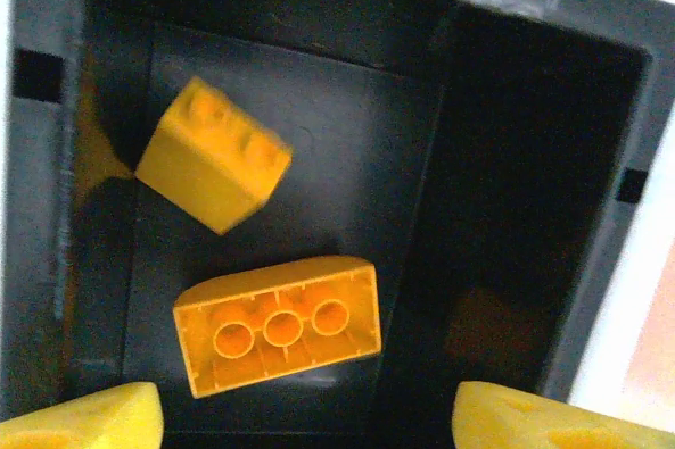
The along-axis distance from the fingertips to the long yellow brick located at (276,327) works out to 5.0 cm.
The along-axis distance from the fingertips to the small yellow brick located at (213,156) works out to 4.9 cm.
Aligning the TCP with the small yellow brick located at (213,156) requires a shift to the left.
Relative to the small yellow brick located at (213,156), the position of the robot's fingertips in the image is lower.
